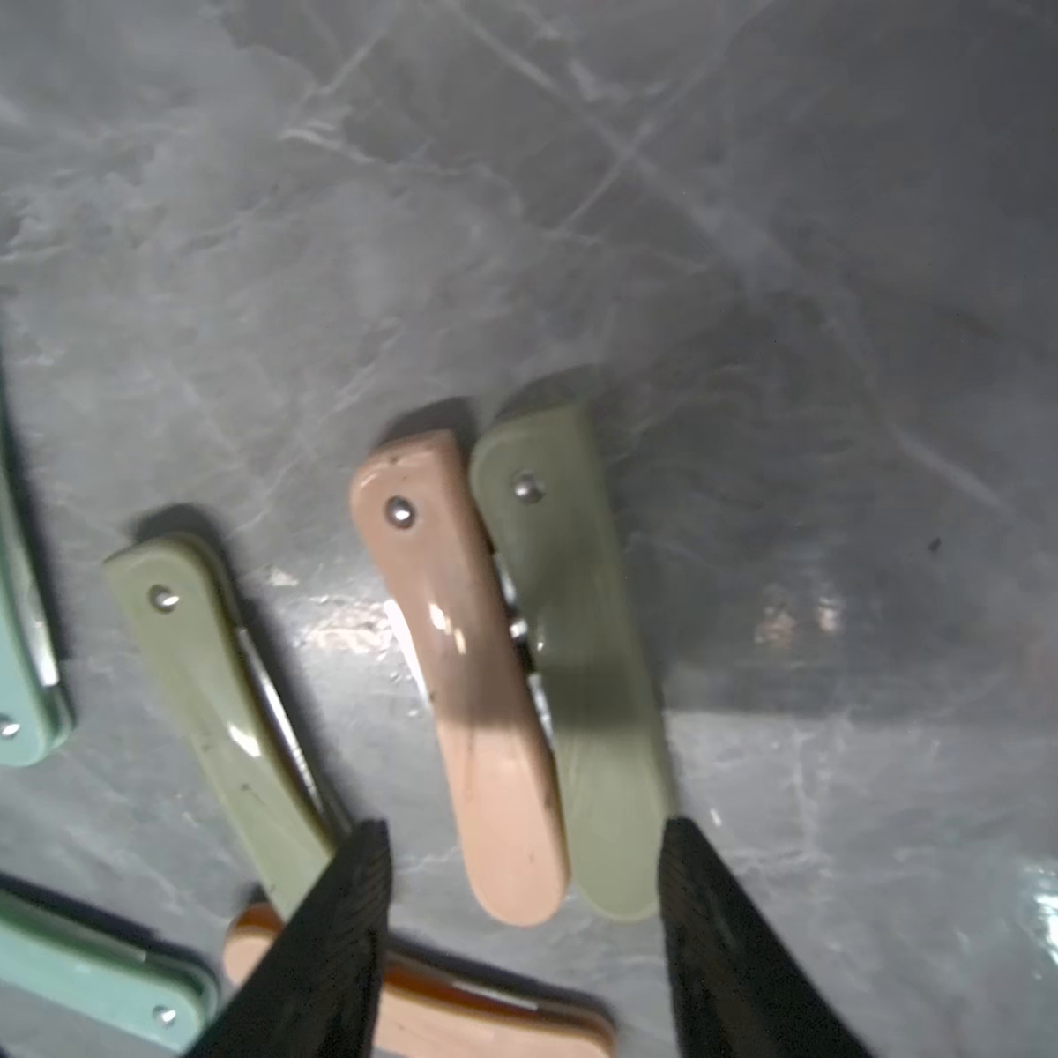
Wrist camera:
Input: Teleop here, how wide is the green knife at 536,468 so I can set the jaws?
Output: 21 mm
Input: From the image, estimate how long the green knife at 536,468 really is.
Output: 97 mm
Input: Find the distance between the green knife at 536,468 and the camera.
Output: 101 mm
